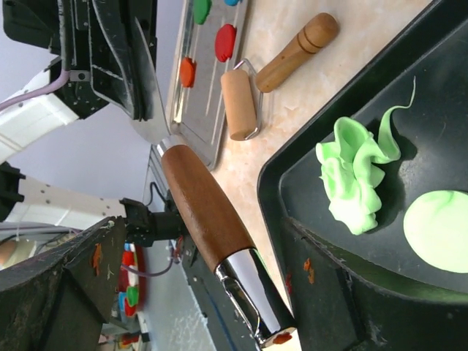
<question>If the image were flipped so that left becomes right, which side of the brown wooden handle at (316,34) would the round lime-green dumpling wrapper at (455,227) be on, right or left?</question>
<answer>left</answer>
<question>Would a line sliding down from the top of the photo reach the brown wooden handle at (316,34) before the round lime-green dumpling wrapper at (455,227)?</question>
<answer>yes</answer>
